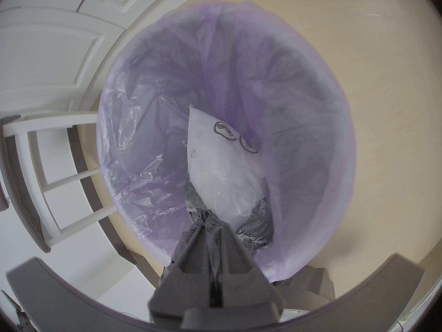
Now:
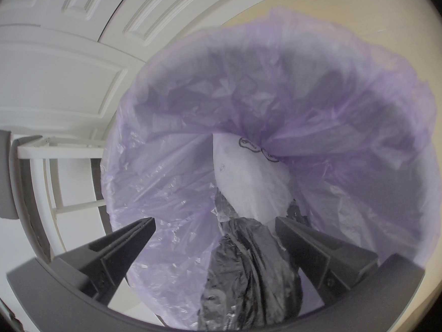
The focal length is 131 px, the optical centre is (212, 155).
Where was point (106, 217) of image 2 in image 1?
[91, 190]
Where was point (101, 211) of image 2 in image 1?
[84, 183]
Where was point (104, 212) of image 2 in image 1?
[88, 184]
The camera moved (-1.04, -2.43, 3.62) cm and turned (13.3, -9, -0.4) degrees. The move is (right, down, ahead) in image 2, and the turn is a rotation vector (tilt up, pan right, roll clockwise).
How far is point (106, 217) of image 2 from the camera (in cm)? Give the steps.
Same point in image 1: (91, 190)
Lens distortion: too large to triangulate
Depth by eye ≈ 79.1 cm
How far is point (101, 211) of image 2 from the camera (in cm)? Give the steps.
Same point in image 1: (84, 183)
Lens distortion: too large to triangulate
Depth by eye ≈ 78.1 cm
